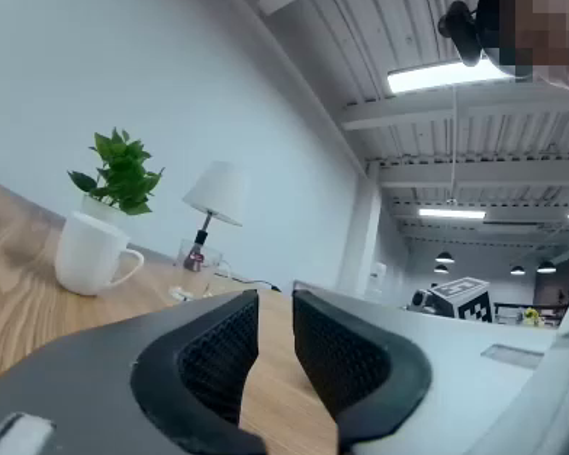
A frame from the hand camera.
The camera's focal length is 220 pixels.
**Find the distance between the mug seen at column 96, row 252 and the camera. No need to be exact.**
About 19 cm from the camera.

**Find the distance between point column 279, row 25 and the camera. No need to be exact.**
About 140 cm from the camera.

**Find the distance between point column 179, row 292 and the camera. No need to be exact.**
About 36 cm from the camera.

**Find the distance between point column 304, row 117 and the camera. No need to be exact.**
About 200 cm from the camera.

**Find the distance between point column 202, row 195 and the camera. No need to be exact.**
About 62 cm from the camera.

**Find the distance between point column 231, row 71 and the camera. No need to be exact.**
About 129 cm from the camera.

